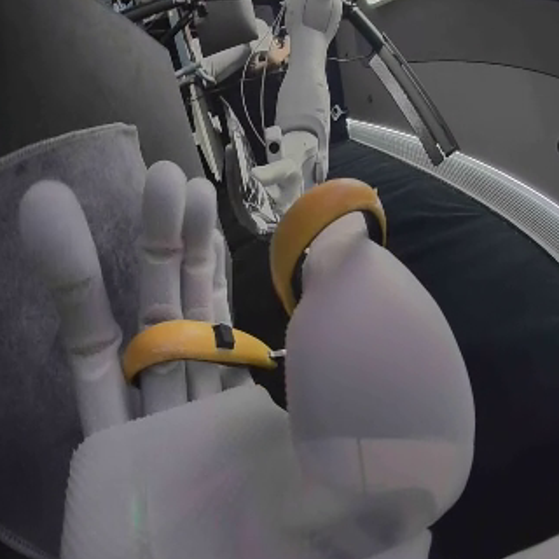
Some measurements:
**Question:** Along the viewing direction, how far away is the spot at pixel (388, 140)?
**Answer:** About 2.0 metres.

**Question:** Estimate the real-world distance between the spot at pixel (435, 219) and the spot at pixel (100, 63).
**Answer:** About 1.7 metres.

**Question:** How far do you reckon the spot at pixel (180, 21) is from the spot at pixel (100, 81)?
**Answer:** About 0.7 metres.

**Question:** How much deeper does the spot at pixel (435, 219) sit in the image than the spot at pixel (180, 21)?
**Answer:** About 0.7 metres.

**Question:** Which is closer to where the photo was taken from, the spot at pixel (428, 205) or the spot at pixel (100, 63)?
**Answer:** The spot at pixel (100, 63).

